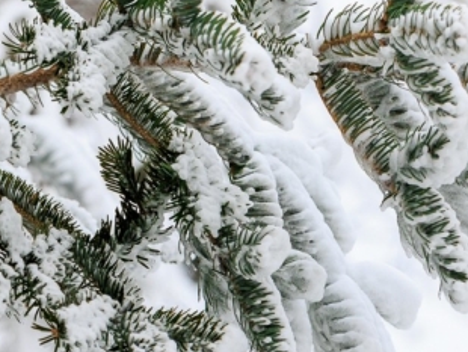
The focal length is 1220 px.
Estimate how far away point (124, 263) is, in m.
0.763
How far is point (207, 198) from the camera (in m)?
0.731
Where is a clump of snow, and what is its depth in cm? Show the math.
Pixel: (207, 182)
Opposite edges: (180, 132), (230, 218)
Apparent size = √((230 − 180)² + (218 − 132)²) = 99 px
Physical size ≈ 6.0 cm
Depth = focal length × physical size ÷ apparent size = 1220 × 6.0 ÷ 99 = 73.9 cm
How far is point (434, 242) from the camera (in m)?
0.691
